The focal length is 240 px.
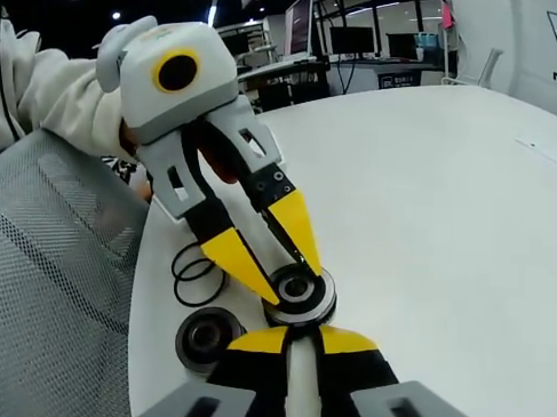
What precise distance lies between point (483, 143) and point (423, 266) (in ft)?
0.922

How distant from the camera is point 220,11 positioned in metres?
3.748

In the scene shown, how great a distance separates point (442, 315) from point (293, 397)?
9.4 cm

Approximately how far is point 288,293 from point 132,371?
12.4 cm

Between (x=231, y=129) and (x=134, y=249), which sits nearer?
(x=231, y=129)

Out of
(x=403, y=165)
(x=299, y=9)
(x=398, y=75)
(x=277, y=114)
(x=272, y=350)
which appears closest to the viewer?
(x=272, y=350)

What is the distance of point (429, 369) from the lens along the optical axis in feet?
0.279

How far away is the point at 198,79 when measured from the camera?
0.406ft

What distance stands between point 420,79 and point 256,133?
2.401 metres

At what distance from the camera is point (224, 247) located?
0.121 metres

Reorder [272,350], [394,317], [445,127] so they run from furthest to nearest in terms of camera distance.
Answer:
[445,127], [394,317], [272,350]

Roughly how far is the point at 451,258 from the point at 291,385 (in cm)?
13.2

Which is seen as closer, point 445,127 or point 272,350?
point 272,350

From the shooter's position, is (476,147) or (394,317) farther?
(476,147)

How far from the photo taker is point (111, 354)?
0.144m

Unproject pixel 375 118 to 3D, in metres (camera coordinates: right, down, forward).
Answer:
(0.177, -0.168, 0.400)

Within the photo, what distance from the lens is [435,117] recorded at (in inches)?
14.69

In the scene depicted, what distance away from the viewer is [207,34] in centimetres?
10.8

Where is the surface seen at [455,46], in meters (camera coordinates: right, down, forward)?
(1.676, -1.613, 1.477)

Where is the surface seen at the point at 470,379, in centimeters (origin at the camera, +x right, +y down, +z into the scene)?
(9.6, 8.8, 6.9)

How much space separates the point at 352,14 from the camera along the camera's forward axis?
3263 millimetres

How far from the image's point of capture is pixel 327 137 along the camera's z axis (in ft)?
1.162

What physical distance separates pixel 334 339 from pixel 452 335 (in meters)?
0.073
